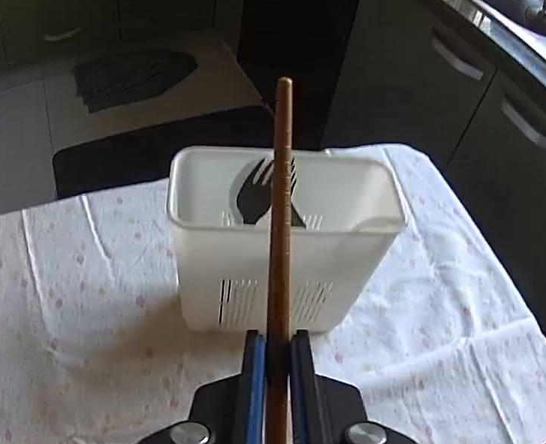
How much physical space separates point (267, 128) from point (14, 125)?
0.954 metres

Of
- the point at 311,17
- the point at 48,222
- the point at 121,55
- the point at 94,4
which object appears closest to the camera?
the point at 48,222

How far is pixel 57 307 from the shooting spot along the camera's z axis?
0.381 m

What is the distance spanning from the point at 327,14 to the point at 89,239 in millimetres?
923

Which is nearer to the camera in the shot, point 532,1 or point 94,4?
point 532,1

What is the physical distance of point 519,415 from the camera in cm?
36.8

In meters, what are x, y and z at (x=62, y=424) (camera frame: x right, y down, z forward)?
(-0.169, 0.162, 0.318)

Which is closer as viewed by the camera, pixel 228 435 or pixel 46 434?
pixel 228 435

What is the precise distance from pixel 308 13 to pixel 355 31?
0.227 m

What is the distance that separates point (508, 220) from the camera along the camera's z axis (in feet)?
2.489

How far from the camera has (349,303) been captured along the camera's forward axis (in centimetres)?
35.7

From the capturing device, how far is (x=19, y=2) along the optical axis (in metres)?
1.377

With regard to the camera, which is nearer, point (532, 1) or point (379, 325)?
point (379, 325)

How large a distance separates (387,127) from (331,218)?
0.757 m

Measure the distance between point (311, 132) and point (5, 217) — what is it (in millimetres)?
1058

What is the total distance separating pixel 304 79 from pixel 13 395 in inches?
46.74

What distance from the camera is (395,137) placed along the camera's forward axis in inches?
39.78

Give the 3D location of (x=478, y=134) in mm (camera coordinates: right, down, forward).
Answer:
(372, -161, 773)

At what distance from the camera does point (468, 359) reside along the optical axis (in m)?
0.396

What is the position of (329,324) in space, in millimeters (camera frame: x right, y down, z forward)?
(48, 88, 390)

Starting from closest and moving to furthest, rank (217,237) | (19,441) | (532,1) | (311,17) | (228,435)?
1. (228,435)
2. (217,237)
3. (19,441)
4. (532,1)
5. (311,17)

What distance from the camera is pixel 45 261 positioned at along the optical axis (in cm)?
40.8

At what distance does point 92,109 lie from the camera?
1.617 m
